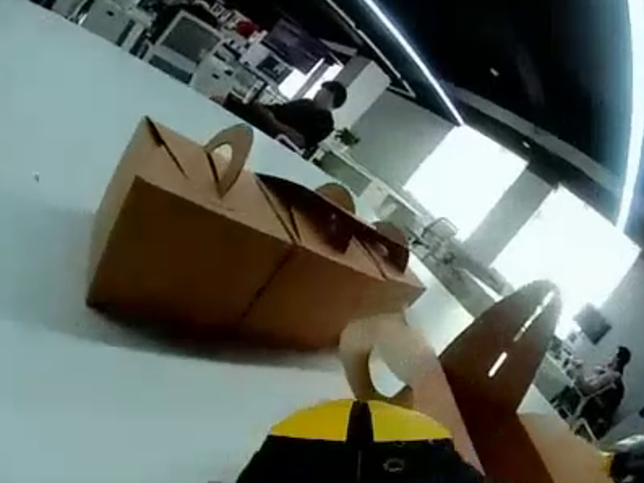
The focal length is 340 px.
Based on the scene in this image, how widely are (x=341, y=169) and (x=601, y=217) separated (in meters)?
3.488

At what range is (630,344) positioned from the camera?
278.0 centimetres

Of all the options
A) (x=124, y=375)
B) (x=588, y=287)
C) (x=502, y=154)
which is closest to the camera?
(x=124, y=375)

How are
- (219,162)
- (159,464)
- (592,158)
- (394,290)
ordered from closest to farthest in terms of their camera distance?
(159,464), (219,162), (394,290), (592,158)

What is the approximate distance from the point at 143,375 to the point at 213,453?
52mm

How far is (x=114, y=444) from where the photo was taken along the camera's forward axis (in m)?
0.105

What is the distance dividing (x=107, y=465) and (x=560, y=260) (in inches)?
184.63

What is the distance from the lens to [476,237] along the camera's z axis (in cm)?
447.4

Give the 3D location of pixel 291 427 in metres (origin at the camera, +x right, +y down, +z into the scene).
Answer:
(-0.010, 0.054, 0.090)

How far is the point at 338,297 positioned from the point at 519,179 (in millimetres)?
4945

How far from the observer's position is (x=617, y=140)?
2.313 meters

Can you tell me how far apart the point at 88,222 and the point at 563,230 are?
476.4cm

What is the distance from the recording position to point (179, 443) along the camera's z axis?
0.129 meters

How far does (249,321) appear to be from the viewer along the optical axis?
0.219 meters

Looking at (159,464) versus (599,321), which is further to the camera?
(599,321)

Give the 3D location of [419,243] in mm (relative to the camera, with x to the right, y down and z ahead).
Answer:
(1376, 36, 4726)

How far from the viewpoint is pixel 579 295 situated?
3.348m

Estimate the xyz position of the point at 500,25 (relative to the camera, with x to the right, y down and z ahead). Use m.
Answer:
(1.554, -1.960, 2.313)

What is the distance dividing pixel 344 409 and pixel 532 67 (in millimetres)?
3617

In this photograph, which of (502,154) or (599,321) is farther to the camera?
(502,154)

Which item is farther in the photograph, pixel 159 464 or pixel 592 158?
pixel 592 158

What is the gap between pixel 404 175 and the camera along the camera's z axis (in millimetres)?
5389

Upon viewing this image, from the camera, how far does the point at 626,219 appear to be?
2844 mm
